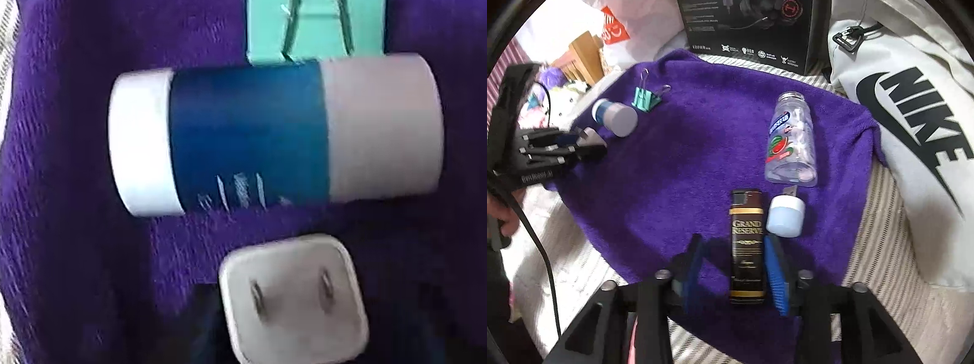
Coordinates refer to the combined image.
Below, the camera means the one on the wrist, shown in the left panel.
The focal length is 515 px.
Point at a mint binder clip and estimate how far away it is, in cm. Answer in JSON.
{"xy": [316, 6], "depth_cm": 14.6}
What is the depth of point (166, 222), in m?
0.13
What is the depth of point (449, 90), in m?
0.15
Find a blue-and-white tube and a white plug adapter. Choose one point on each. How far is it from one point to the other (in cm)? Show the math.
Blue-and-white tube: at (275, 141), depth ~ 10.9 cm
White plug adapter: at (295, 307), depth ~ 9.9 cm
Gap in the image plane ~ 3.4 cm
Depth gap = 10.9 - 9.9 = 1.0 cm
Distance = sqrt(gap in the image plane**2 + depth gap**2) = sqrt(3.4**2 + 1.0**2) = 3.5 cm
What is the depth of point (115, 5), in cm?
14.8
